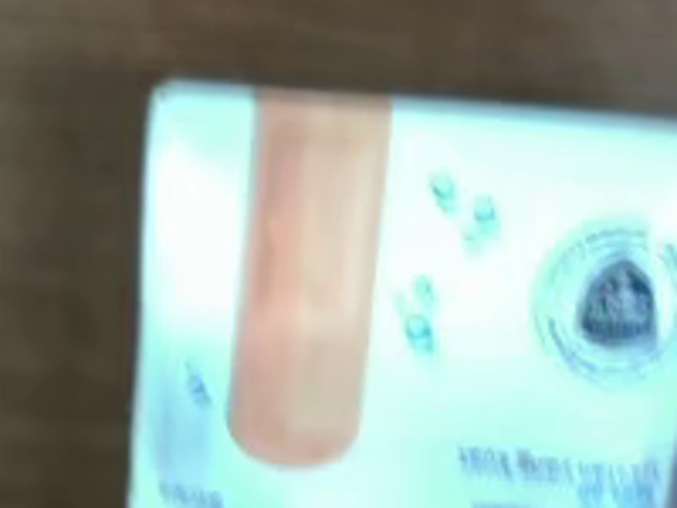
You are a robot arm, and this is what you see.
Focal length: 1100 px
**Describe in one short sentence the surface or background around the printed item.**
The printed item is against a plain brown surface.

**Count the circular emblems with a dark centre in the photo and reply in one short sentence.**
There is one circular emblem with a dark centre.

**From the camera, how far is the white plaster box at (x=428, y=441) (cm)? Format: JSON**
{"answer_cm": 16.7}

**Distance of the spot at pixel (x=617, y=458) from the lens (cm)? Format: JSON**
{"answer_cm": 16.9}

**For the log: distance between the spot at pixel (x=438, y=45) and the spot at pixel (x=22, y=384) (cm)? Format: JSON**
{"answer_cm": 9.8}

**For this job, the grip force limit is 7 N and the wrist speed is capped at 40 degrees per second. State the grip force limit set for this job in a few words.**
7 N

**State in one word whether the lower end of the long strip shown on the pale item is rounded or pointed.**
Rounded

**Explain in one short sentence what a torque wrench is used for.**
A torque wrench is used to tighten bolts or nuts to a set torque.

